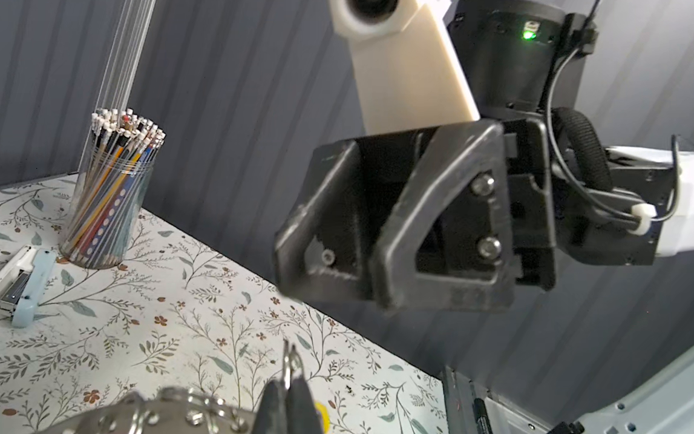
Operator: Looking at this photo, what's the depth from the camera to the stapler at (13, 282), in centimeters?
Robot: 39.3 cm
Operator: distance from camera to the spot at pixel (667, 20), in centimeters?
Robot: 58.0 cm
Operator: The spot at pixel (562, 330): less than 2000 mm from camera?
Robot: yep
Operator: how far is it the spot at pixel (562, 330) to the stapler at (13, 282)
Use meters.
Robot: 0.742 m
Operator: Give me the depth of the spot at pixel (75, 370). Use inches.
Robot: 14.7 in
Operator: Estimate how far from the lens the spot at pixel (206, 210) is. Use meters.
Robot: 0.729 m
